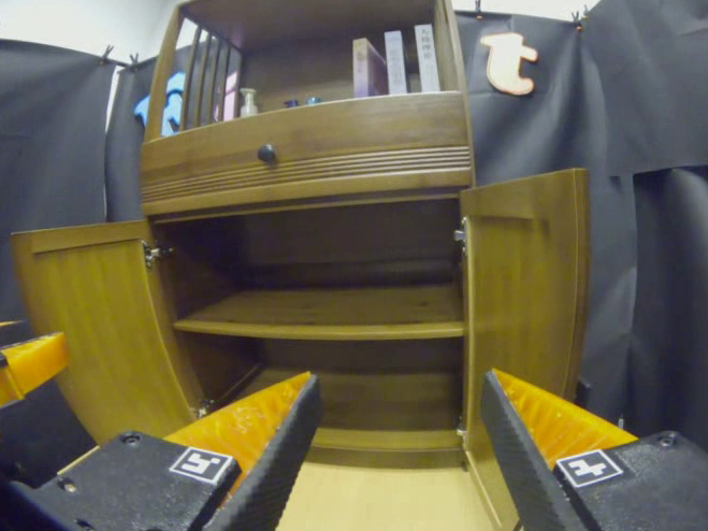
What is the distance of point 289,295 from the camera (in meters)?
0.727

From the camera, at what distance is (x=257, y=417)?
0.113m

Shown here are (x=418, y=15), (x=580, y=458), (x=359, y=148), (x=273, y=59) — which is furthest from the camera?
(x=273, y=59)

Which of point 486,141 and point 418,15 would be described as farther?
point 486,141

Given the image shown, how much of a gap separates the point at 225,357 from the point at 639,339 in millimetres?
1151

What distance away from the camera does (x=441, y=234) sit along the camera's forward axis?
76.4 cm

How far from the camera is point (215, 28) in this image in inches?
23.98

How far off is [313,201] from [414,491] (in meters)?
0.603

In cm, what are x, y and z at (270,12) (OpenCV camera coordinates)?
(-23.2, -66.7, 58.2)

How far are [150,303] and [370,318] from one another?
38.4 cm

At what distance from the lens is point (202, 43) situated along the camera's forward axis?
0.608m

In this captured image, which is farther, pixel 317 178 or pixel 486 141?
pixel 486 141

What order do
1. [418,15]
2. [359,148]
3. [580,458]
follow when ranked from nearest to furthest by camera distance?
[580,458], [359,148], [418,15]

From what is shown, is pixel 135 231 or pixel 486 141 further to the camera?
pixel 486 141

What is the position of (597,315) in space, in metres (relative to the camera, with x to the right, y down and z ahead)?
(0.742, 0.191, 0.852)

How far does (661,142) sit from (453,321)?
0.724m

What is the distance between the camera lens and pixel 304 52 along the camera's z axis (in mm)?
755

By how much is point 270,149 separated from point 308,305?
337 mm

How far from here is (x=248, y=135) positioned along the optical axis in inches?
18.16

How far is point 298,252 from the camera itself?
2.728ft

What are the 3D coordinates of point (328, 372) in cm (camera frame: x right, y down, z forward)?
(-7.5, 32.5, 88.0)

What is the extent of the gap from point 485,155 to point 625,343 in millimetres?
821

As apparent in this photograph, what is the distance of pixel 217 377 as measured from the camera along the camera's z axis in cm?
69.4
